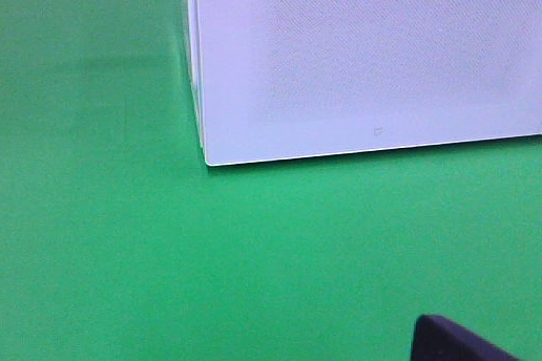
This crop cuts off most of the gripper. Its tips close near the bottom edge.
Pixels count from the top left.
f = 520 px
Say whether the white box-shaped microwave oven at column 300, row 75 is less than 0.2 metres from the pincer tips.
No.
